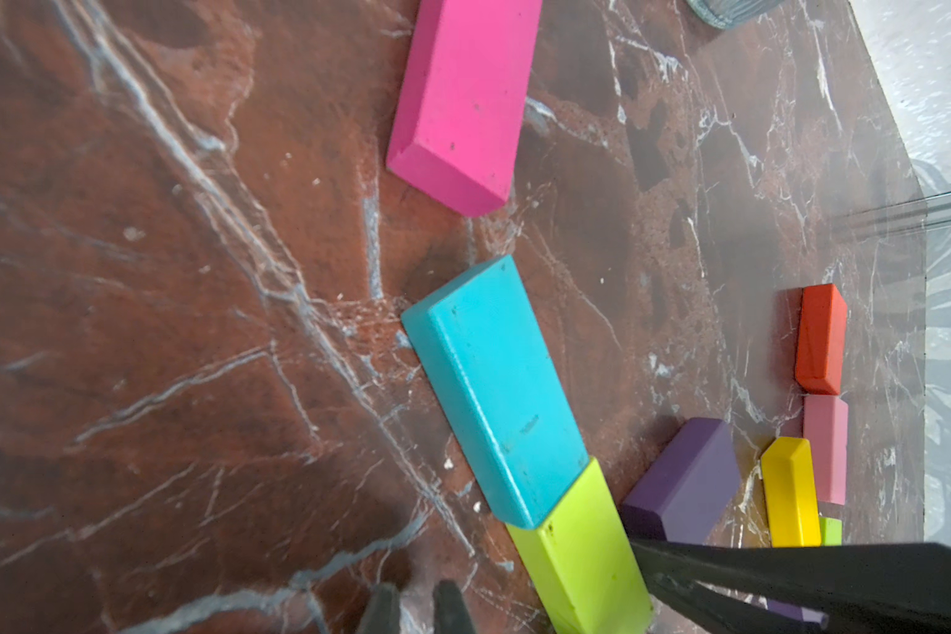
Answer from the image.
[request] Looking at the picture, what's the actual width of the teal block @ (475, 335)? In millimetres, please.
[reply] Around 31 millimeters
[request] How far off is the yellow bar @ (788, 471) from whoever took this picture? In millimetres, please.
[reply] Around 215 millimeters
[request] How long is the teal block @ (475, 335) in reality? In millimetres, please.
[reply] Around 62 millimeters
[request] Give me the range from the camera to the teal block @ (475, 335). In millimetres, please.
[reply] Around 97 millimeters
